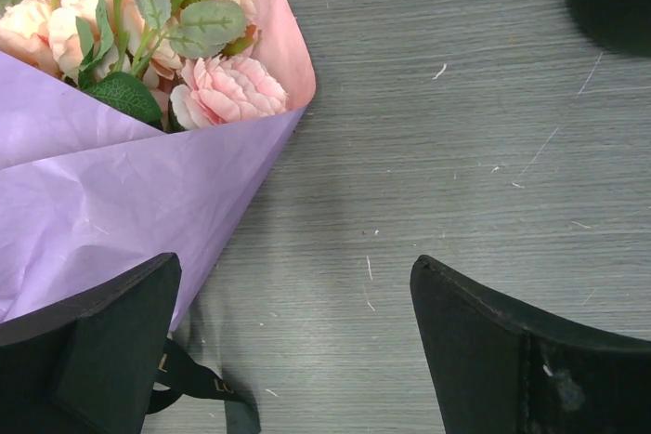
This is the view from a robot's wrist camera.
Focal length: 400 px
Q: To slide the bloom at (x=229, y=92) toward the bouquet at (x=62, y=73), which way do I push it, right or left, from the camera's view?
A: left
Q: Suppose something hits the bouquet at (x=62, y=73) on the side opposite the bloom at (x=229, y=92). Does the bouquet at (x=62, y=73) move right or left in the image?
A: right
